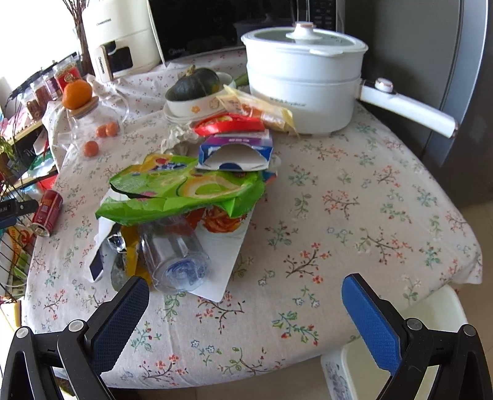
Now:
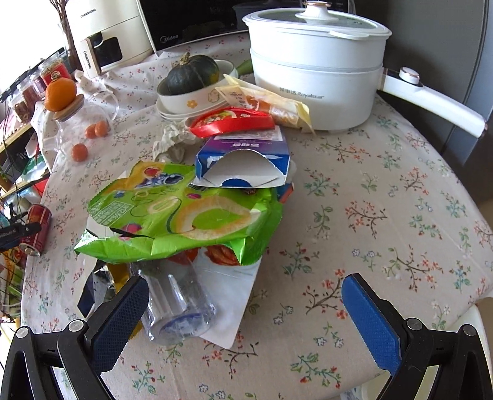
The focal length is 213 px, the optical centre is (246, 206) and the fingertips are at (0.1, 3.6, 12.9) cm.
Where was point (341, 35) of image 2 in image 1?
[318, 53]
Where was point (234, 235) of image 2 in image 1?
[227, 196]
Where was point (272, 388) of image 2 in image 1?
[256, 342]
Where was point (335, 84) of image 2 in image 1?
[316, 94]
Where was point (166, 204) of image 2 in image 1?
[175, 179]
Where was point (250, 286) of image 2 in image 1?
[238, 247]
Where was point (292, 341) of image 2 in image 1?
[274, 300]
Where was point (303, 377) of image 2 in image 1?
[283, 333]
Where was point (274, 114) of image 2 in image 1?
[265, 119]
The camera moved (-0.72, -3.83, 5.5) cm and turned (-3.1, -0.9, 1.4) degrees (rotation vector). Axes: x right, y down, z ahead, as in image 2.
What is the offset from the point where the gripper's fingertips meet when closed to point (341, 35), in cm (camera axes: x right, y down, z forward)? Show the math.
Match in image 1: (318, 53)
Lens distortion: too large to triangulate
Estimated depth ≈ 16.7 cm
Right of the camera ≈ 11.0 cm
Down from the camera ≈ -19.8 cm
Offset = (right, down, depth) - fingertips = (11.0, -19.8, 16.7) - (0.1, 3.6, 12.9) = (10.9, -23.4, 3.8) cm
Would the fingertips close on that exact spot? no
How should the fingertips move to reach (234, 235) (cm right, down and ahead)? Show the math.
Match in image 1: (227, 196)
Lens distortion: small
Corrected for the turn = (227, 196) rotated by (3.1, 0.9, -1.4) degrees = (230, 185)
Parallax in y = 185 - 235 = -50 px
Pixels from centre = 185 - 206 = -21 px
Depth = (focal length × move down - pixels from centre × move ahead) / parallax = (213 × (-3.83) - (-21) × 5.5) / (-50) = (-815.79 - (-115.5)) / (-50) = -700.29 / (-50) = 14.0 cm
Right of the camera = (x - centre x) × depth / focal length = (234 - 246) × 14.0 / 213 = -0.8 cm
Down from the camera = (y - centre y) × depth / focal length = (235 - 206) × 14.0 / 213 = 1.9 cm
Offset = (right, down, depth) - fingertips = (-0.8, 1.9, 14.0) - (0.1, 3.6, 12.9) = (-0.9, -1.7, 1.1) cm
Would the fingertips close on that exact spot? maybe
